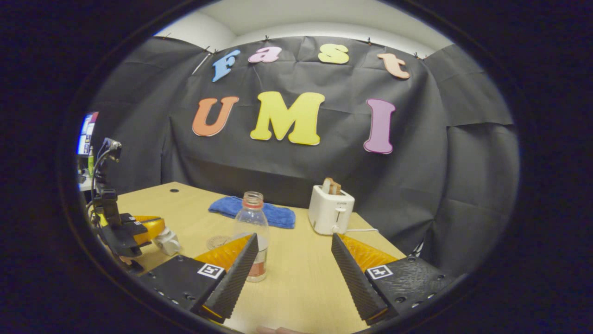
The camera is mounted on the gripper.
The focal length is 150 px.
distance camera point (382,248)
Answer in a sentence. Answer: Seen from the camera, point (382,248) lies at a depth of 372 mm.
Give the depth of point (315,154) relative to the camera. Answer in a sentence. Answer: The photo places point (315,154) at a depth of 714 mm.
What's the camera depth reading for point (209,266)? Answer in a sentence. Answer: Point (209,266) has a depth from the camera of 61 mm.
What distance separates point (251,254) from the camera? Answer in a sentence. Answer: Point (251,254) appears at a camera distance of 110 mm.
Find the depth of point (286,195). Answer in a sentence. Answer: The estimated depth of point (286,195) from the camera is 781 mm.
Who is nearer to the camera, point (199,228) or point (197,216)? Answer in a sentence. Answer: For point (199,228) versus point (197,216), closer to the camera is point (199,228).
If I drew a straight line from point (286,195) to point (382,248), how long would it be? Answer in a sentence. Answer: The 3D distance between point (286,195) and point (382,248) comes to 550 mm.
